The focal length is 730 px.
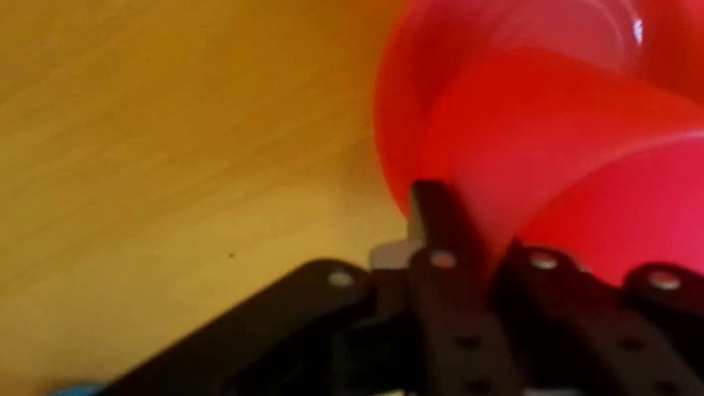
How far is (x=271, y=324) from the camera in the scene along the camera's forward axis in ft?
0.352

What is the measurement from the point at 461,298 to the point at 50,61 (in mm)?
169

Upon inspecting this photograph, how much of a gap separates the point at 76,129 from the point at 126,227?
0.040 metres

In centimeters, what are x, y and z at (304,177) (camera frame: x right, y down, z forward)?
(-1.7, -0.7, 25.0)

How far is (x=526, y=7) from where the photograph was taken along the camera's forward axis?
8.33 inches

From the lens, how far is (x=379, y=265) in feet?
0.484

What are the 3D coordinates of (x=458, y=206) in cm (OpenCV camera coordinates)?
(2.3, 0.2, 15.6)

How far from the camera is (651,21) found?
20.9 centimetres

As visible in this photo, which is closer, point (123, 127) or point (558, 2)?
point (558, 2)

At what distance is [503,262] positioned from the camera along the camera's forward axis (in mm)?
133

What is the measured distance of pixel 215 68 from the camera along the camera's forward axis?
0.230 meters

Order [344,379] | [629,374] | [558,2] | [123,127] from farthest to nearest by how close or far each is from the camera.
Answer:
[123,127], [558,2], [344,379], [629,374]

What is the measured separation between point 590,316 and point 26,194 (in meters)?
0.204

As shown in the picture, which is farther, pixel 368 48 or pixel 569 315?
pixel 368 48

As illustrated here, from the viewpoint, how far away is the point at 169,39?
8.85 inches

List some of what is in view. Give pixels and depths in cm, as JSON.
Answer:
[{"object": "small pink plastic cup", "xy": [596, 130], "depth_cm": 14.5}]

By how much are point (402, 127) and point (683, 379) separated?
0.404ft

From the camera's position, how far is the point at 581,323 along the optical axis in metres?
0.104
